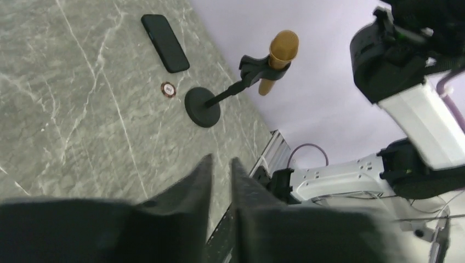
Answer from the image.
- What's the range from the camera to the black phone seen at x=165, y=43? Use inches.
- Roughly 22.8 in
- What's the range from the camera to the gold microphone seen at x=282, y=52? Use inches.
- Roughly 15.5 in
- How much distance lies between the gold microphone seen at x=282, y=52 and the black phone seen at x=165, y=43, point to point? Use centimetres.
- Roughly 32.1 cm
